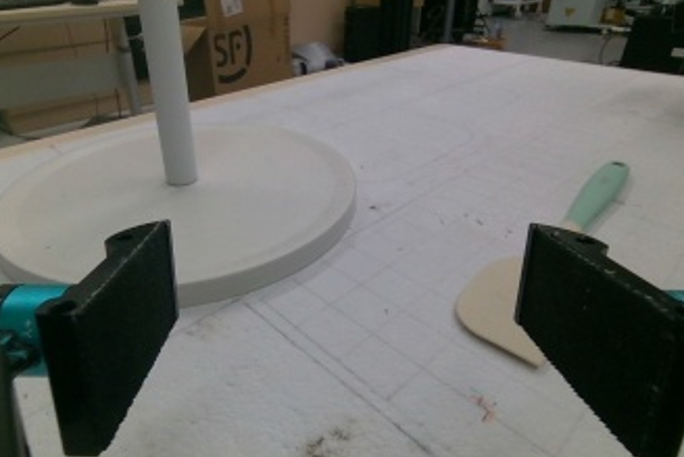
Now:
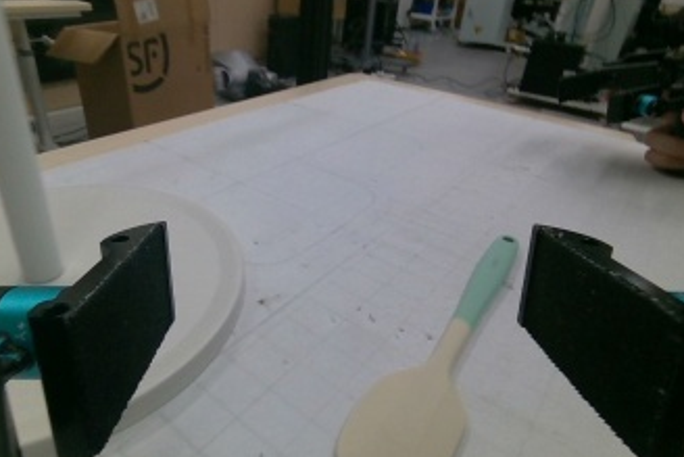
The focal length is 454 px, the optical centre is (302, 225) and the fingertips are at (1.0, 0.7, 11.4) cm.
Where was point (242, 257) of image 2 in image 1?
[353, 175]
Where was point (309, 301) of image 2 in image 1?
[417, 208]
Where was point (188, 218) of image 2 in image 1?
[302, 146]
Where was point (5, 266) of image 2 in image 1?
[153, 173]
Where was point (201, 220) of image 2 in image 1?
[312, 147]
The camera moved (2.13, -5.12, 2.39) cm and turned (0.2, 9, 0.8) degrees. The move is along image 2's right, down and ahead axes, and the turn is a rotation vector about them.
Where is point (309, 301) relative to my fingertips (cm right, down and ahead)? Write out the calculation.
Match in image 1: (417, 208)
Lens distortion: small
Corrected for the turn = (417, 208) rotated by (-0.2, -9, -0.8) degrees = (343, 209)
Shift in y = 209 - 301 = -92 px
Pixels from centre = 209 - 225 = -16 px
Depth = (focal length · move down - pixels from centre · move ahead) / shift = (454 · (-5.12) - (-16) · 2.39) / (-92) = (-2324.48 - (-38.24)) / (-92) = -2286.24 / (-92) = 24.9 cm
Right of the camera = (x - centre x) · depth / focal length = (309 - 302) · 24.9 / 454 = 0.4 cm
Down from the camera = (y - centre y) · depth / focal length = (301 - 225) · 24.9 / 454 = 4.2 cm
From the fingertips = (right, down, depth) - fingertips = (0.4, 4.2, 24.9) - (1.0, 0.7, 11.4) = (-0.6, 3.5, 13.5) cm
Would closing now pinch that exact spot? no
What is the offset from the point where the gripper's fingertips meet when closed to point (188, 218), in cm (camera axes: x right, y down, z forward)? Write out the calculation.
Match in image 1: (302, 146)
Lens distortion: small
Corrected for the turn = (302, 146) rotated by (-0.2, -9, -0.8) degrees = (229, 147)
Shift in y = 147 - 218 = -71 px
Pixels from centre = 147 - 225 = -78 px
Depth = (focal length · move down - pixels from centre · move ahead) / shift = (454 · (-5.12) - (-78) · 2.39) / (-71) = (-2324.48 - (-186.42)) / (-71) = -2138.06 / (-71) = 30.1 cm
Right of the camera = (x - centre x) · depth / focal length = (188 - 302) · 30.1 / 454 = -7.6 cm
Down from the camera = (y - centre y) · depth / focal length = (218 - 225) · 30.1 / 454 = -0.5 cm
From the fingertips = (right, down, depth) - fingertips = (-7.6, -0.5, 30.1) - (1.0, 0.7, 11.4) = (-8.6, -1.2, 18.7) cm
Would closing now pinch that exact spot? no
